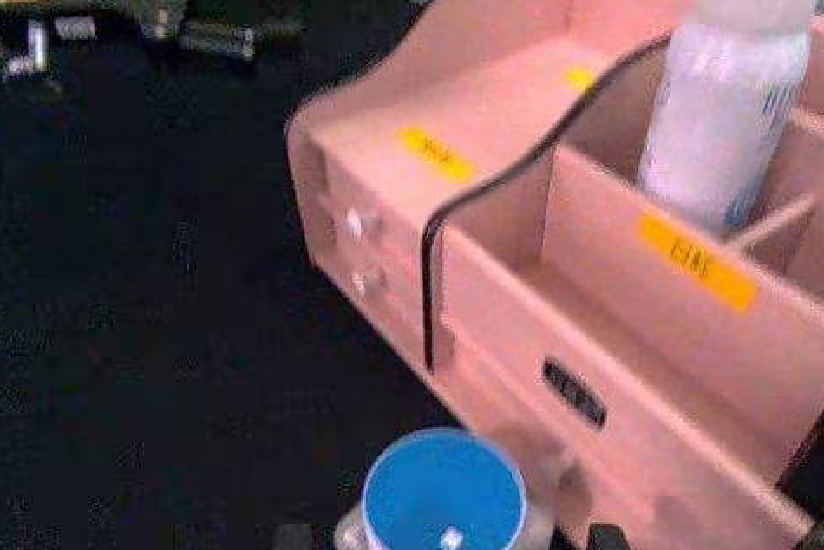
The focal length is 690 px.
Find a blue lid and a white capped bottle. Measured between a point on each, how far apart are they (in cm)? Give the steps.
Blue lid: at (443, 535), depth ≈ 21.6 cm
White capped bottle: at (727, 72), depth ≈ 21.3 cm
Gap across the image ≈ 17.1 cm
Depth gap = 21.6 - 21.3 = 0.3 cm
Total distance = √(gap across the image² + depth gap²) = √(17.1² + 0.3²) = 17.1 cm
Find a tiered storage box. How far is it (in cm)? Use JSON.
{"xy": [512, 120], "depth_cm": 33.3}
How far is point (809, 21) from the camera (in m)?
0.208
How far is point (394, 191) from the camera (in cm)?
29.5
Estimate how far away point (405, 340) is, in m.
0.340
